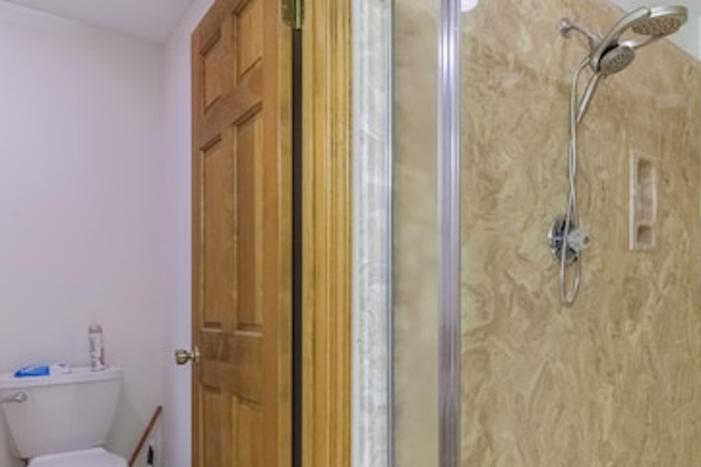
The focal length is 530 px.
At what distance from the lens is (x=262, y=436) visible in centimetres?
130

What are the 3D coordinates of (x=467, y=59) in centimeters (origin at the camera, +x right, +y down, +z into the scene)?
(31, -43, 136)

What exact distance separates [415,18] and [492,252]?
58 centimetres

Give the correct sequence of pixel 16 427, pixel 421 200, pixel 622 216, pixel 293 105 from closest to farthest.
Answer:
pixel 421 200 < pixel 293 105 < pixel 622 216 < pixel 16 427

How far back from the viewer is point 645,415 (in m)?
1.64

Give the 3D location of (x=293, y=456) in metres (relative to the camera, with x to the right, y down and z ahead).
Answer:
(-0.13, 0.54, 1.25)

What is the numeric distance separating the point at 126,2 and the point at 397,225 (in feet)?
6.22

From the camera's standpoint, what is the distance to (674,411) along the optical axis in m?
1.72

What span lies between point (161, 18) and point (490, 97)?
1755 millimetres

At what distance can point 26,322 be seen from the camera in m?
2.49

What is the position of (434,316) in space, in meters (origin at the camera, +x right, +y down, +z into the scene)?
(0.18, 0.18, 1.07)

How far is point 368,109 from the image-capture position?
1.17 metres

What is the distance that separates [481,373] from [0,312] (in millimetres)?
2106

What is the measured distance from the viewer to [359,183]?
116 cm

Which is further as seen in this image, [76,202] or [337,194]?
[76,202]

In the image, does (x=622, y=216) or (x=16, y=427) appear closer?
(x=622, y=216)

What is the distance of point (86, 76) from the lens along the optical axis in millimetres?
2709

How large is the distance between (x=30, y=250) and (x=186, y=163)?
2.62 ft

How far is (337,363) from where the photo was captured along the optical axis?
3.61 feet

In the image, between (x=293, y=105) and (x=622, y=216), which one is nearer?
(x=293, y=105)

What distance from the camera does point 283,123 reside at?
4.27 feet

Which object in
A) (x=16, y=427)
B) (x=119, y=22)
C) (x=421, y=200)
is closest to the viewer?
(x=421, y=200)

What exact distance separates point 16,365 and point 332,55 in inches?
81.8
